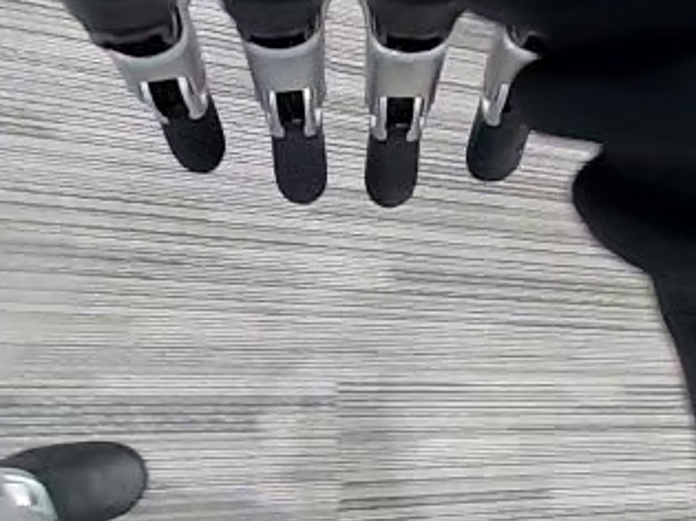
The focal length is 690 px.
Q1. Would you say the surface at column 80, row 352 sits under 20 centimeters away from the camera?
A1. no

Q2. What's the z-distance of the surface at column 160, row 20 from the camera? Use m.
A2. 0.114 meters

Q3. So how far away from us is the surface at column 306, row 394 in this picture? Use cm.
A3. 60.7 centimeters

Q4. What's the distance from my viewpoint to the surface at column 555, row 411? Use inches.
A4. 27.8 inches

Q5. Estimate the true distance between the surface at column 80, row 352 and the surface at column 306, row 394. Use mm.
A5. 191 millimeters

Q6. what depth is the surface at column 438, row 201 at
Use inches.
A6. 27.3 inches

